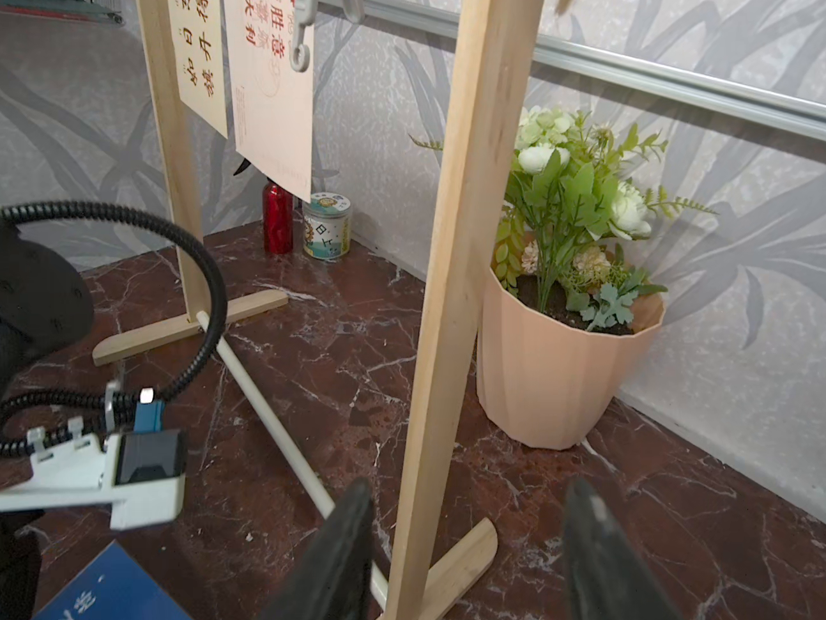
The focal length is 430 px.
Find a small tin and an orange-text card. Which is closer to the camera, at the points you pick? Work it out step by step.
Small tin: pixel (326, 226), depth: about 73.1 cm
Orange-text card: pixel (270, 82), depth: about 26.8 cm
Depths: 26.8 < 73.1
Closer to the camera: orange-text card
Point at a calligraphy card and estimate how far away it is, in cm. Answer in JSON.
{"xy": [202, 15], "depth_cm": 31.6}
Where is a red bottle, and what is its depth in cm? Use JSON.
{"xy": [276, 218], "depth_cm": 72.1}
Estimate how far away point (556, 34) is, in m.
0.561
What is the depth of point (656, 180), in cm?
54.3
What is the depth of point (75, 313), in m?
0.238
